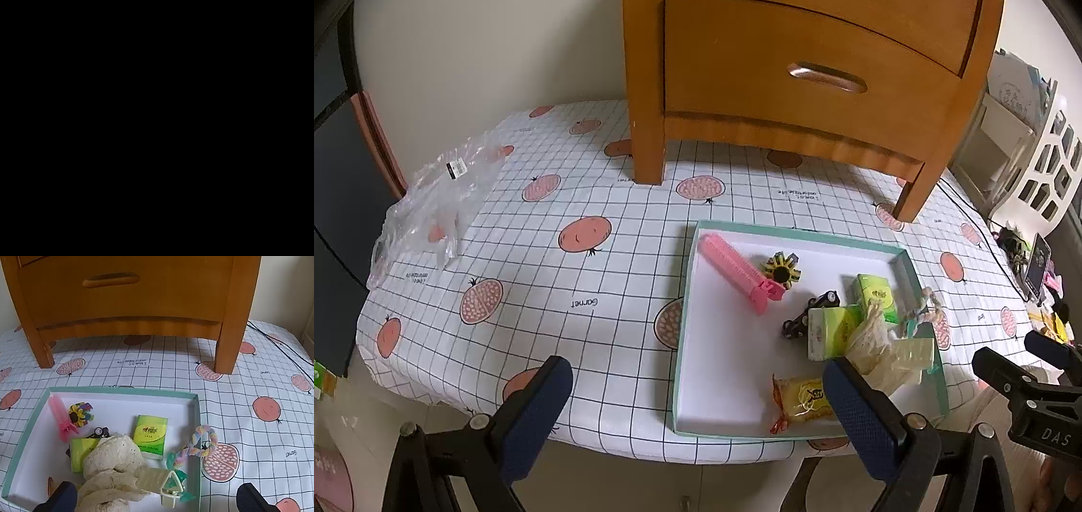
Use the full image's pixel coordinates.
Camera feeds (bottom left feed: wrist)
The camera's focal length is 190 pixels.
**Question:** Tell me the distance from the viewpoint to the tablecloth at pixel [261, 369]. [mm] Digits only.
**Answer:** 404

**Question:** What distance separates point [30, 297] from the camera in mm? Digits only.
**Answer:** 272

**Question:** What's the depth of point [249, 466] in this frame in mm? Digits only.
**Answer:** 243

